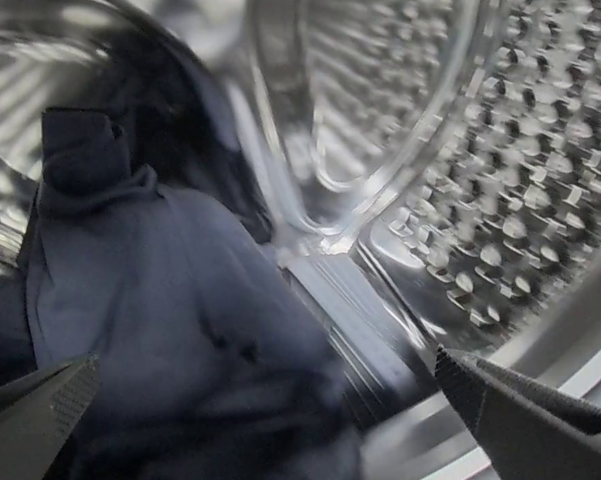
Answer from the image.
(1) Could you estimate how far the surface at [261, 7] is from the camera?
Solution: 17.5cm.
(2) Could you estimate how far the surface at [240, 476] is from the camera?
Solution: 11.5cm.
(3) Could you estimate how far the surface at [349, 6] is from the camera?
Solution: 19.8cm.
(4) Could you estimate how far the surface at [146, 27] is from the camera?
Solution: 16.9cm.
